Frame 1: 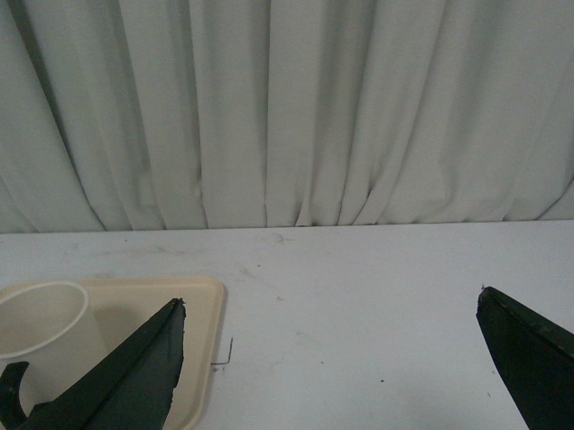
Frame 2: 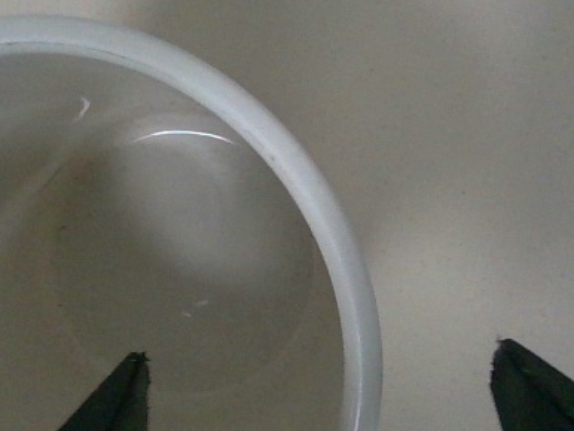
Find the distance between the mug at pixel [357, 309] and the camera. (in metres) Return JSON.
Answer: {"result_m": 0.080}
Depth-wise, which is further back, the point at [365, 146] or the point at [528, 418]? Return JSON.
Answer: {"result": "point at [365, 146]"}
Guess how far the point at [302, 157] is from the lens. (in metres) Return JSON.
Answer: {"result_m": 0.078}
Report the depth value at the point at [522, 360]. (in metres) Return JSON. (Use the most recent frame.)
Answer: {"result_m": 0.094}
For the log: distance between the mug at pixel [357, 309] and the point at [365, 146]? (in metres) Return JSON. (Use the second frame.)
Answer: {"result_m": 0.087}
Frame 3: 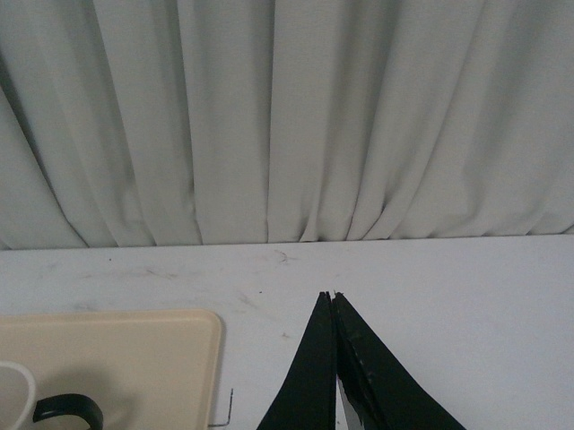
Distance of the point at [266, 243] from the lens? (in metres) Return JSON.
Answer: {"result_m": 0.570}
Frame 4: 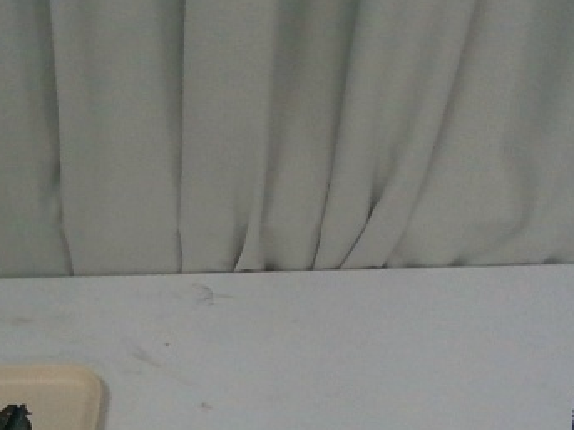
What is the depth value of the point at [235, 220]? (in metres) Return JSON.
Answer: {"result_m": 0.587}
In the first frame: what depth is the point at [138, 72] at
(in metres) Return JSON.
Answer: {"result_m": 0.455}
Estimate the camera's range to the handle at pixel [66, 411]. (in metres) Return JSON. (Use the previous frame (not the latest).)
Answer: {"result_m": 0.266}
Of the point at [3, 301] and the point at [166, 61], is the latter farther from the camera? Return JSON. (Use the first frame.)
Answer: {"result": true}
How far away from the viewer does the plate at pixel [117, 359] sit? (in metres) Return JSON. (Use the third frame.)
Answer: {"result_m": 0.390}
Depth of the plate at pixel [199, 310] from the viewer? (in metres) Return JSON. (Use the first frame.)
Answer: {"result_m": 0.463}
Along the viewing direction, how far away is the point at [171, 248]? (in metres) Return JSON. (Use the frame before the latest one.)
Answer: {"result_m": 0.561}
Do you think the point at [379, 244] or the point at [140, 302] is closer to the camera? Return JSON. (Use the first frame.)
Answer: {"result": "point at [140, 302]"}
